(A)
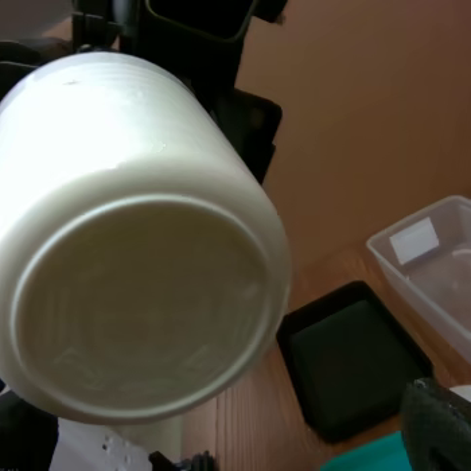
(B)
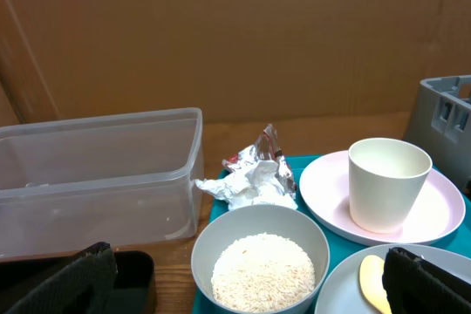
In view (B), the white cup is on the right.
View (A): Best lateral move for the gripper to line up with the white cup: left.
